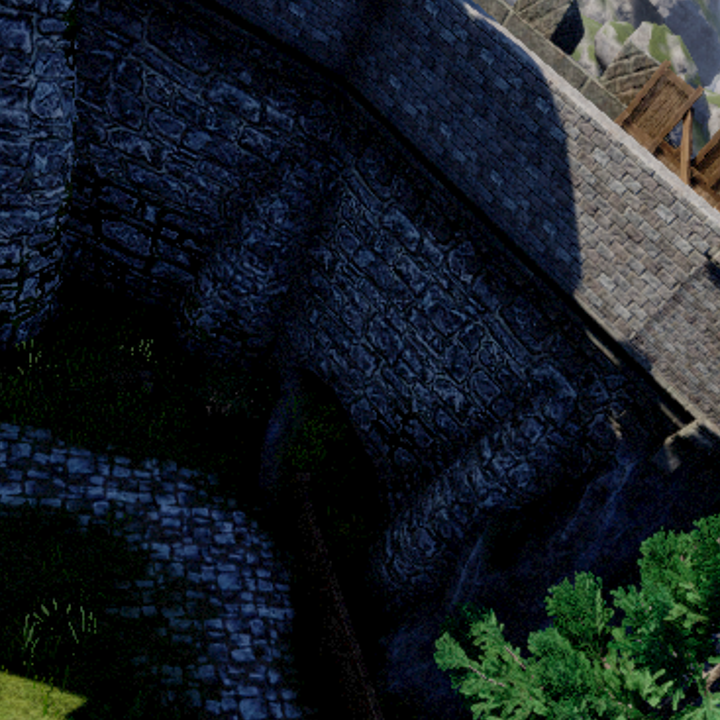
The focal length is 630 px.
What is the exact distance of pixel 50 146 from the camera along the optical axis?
13274 millimetres

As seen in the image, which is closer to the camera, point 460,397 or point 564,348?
point 564,348

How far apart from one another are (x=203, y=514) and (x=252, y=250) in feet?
21.1

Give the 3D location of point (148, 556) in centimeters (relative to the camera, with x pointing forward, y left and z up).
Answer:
(1281, 403, -389)

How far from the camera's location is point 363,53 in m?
13.7

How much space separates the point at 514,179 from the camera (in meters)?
11.8

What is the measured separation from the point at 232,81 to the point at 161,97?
162cm

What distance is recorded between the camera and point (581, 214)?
11059 millimetres

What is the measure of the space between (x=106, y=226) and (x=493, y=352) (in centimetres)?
1033

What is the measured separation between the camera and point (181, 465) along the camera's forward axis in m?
15.0

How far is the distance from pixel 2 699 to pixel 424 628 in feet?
24.3

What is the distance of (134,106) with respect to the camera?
15.4 m

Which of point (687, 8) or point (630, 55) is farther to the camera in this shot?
point (687, 8)

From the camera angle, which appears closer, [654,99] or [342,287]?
[654,99]

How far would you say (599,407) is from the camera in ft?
39.1

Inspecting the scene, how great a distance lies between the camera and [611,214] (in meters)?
10.7

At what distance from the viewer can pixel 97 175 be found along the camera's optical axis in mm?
16463

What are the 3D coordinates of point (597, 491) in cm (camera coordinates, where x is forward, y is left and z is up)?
(1154, -467, -258)

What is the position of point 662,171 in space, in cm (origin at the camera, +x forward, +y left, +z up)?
(1015, -510, 315)

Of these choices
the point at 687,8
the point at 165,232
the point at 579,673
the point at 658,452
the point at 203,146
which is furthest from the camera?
the point at 687,8

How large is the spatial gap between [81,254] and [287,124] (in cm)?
655

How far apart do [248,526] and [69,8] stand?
10281mm

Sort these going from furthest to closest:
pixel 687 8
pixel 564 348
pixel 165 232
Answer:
1. pixel 687 8
2. pixel 165 232
3. pixel 564 348
